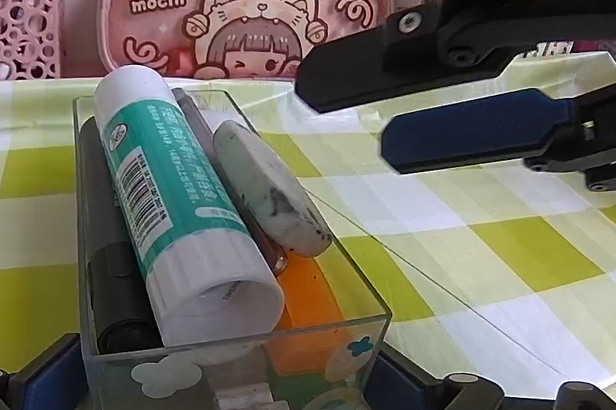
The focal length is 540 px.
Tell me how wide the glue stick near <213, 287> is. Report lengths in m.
0.026 metres

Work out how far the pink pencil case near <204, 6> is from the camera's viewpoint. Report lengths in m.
0.344 metres

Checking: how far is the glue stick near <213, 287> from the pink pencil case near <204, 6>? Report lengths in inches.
11.1 inches

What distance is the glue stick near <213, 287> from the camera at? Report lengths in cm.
11.3 centimetres

